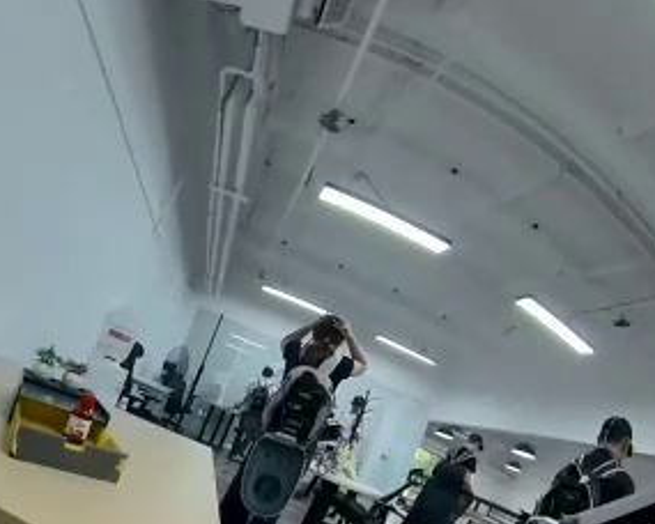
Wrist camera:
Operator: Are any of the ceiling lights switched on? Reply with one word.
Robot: Yes
Operator: Report the point-to-point distance between the bottle at pixel [83, 417] and the point at [343, 304]. No need to be exact.
Robot: 5.5 metres
Operator: From the camera, how far is the bottle at pixel [83, 417]? No need to be exact.
Robot: 0.5 metres
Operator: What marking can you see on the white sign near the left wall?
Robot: It has a red patch on it, with details too blurry to read.
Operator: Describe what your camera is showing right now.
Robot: A tilted view of a bright office-like room shows several people, one with both hands raised to their head, and a table holding a grey and yellow box with a small red item in it.
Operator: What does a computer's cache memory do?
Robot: Stores frequently used data for quick access
Operator: What's the 3D distance the point at [311, 242] to the point at [47, 109]? No need to be exact.
Robot: 4.8 metres
